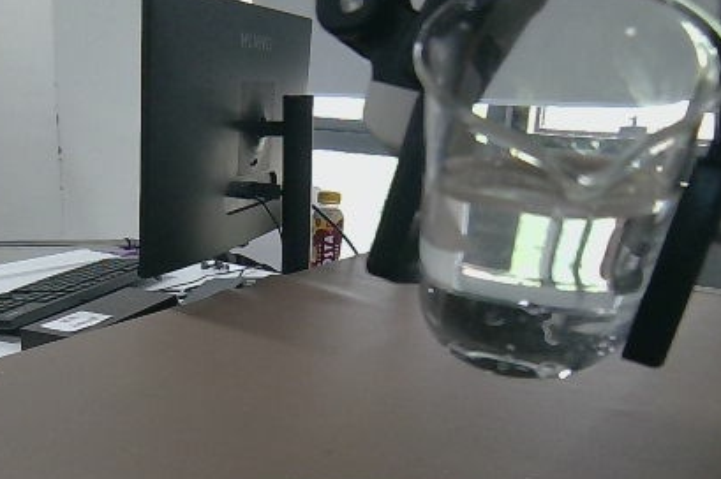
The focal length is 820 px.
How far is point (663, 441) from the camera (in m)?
0.628
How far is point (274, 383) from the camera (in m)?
0.718
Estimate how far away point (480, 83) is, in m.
0.132
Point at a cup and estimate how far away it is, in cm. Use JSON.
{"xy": [573, 83], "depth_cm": 12.7}
